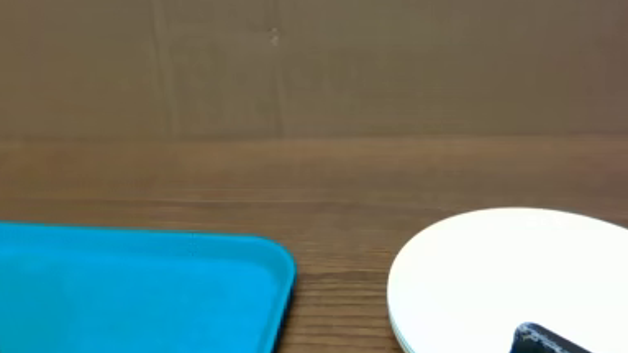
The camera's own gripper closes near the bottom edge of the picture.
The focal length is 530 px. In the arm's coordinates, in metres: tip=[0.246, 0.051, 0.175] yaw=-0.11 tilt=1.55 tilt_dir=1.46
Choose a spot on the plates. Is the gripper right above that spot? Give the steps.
Plates: at (566, 299)
Spot straight below the gripper: below the image
Gap right in the image ≈ 0.180 m
Gap up in the image ≈ 0.193 m
Image right, in the arm's axes = (cos(yaw), sin(yaw)) = (cos(-0.11), sin(-0.11)) = (0.994, -0.110)
Image up, in the arm's axes = (-sin(yaw), cos(yaw)) = (0.110, 0.994)
Move = gap right * image right + gap up * image up = 0.180 * (0.994, -0.110) + 0.193 * (0.110, 0.994) = (0.200, 0.172) m
Target = tip + move = (0.246, 0.051) + (0.200, 0.172) = (0.446, 0.223) m
Length of the move = sqrt(0.200^2 + 0.172^2) = 0.264 m
Lined up (within 0.02 m)? 0.264 >= 0.02, so no
